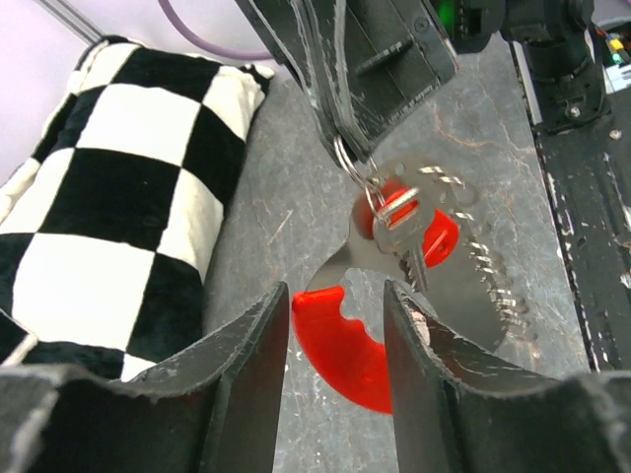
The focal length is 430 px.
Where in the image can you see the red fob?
(344, 345)

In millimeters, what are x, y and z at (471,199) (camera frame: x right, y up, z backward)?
(174, 41, -465)

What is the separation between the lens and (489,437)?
0.049 meters

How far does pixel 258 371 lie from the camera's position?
0.299 feet

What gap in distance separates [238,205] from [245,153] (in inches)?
5.02

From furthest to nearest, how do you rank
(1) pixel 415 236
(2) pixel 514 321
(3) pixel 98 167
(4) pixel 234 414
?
(3) pixel 98 167 > (2) pixel 514 321 > (1) pixel 415 236 > (4) pixel 234 414

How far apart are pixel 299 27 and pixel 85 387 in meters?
0.158

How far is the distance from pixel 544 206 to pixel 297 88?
564 millimetres

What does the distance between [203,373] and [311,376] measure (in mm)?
477

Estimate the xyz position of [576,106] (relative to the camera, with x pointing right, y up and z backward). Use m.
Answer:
(0.301, 0.150, -0.473)

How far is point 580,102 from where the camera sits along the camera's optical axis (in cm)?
47.3

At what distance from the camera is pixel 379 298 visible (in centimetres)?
52.7

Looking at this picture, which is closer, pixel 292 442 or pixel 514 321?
pixel 514 321

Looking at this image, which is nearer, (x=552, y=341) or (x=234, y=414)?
(x=234, y=414)

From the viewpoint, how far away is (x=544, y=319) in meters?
0.405

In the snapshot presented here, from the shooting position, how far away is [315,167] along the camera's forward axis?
2.349 ft

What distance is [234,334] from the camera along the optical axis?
99 millimetres

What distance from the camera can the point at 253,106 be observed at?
874mm
